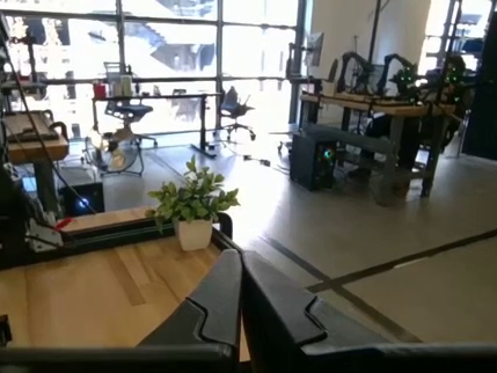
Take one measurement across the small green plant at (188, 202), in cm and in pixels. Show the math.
Actual size ≈ 14.0 cm
Edges: (166, 221), (222, 175)
Size in the image = √((222 − 166)² + (221 − 175)²) = 72 px
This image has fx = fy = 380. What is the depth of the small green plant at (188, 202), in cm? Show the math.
Depth = focal length × actual size / size in the image = 380 × 14.0 / 72 = 73.9 cm
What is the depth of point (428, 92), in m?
3.327
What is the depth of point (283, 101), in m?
5.289
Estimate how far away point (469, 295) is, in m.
2.092
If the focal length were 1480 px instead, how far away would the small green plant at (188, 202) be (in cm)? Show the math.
Depth = focal length × actual size / size in the image = 1480 × 14.0 / 72 = 287.8 cm
